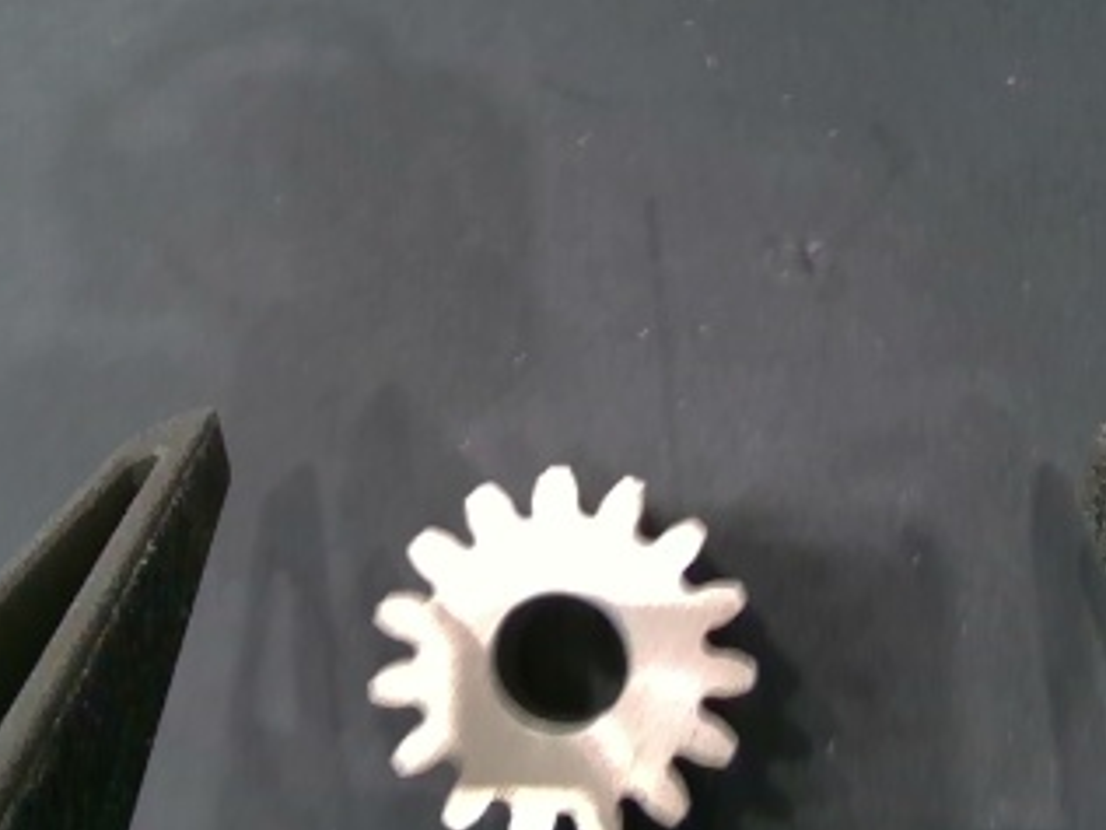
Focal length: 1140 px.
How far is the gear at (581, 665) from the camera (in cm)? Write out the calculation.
Physical size ≈ 3.7 cm
Edge pixels: (418, 650), (749, 681)
Apparent size = √((749 - 418)² + (681 - 650)²) = 332 px
Distance from the camera = focal length · physical size / apparent size = 1140 · 3.7 / 332 = 12.7 cm
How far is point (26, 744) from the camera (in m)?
0.079
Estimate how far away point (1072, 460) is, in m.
0.149
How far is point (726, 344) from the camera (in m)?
0.153
